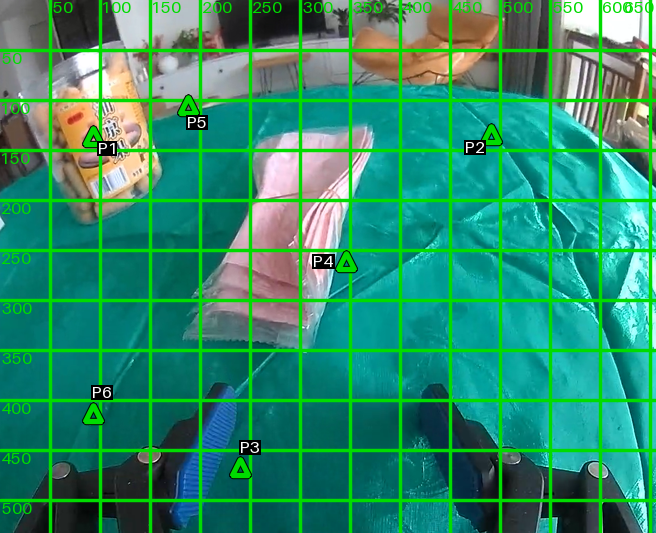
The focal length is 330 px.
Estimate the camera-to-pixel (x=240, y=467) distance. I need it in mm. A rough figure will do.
approximately 103 millimetres
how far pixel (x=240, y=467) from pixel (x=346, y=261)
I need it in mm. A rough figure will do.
approximately 112 millimetres
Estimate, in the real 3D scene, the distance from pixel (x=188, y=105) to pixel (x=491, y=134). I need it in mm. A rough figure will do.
approximately 2886 millimetres
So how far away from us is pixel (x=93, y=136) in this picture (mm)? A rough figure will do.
approximately 207 millimetres
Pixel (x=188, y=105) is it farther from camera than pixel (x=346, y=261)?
yes
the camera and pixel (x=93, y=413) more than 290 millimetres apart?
no
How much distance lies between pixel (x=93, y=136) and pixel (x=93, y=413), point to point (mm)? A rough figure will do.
approximately 214 millimetres
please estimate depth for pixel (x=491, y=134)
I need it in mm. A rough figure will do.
approximately 287 millimetres
